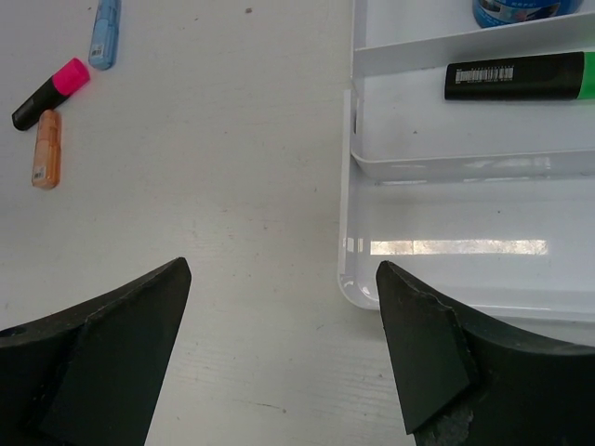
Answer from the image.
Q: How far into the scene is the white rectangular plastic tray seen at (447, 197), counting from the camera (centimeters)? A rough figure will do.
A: approximately 24 cm
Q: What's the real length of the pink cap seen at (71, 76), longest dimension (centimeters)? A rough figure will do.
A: approximately 4 cm
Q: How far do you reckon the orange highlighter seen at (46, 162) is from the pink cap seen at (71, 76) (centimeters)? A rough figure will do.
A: approximately 9 cm
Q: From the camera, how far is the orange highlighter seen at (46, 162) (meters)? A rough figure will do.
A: approximately 0.36 m
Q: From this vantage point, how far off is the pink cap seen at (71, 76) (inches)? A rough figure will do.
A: approximately 15 in
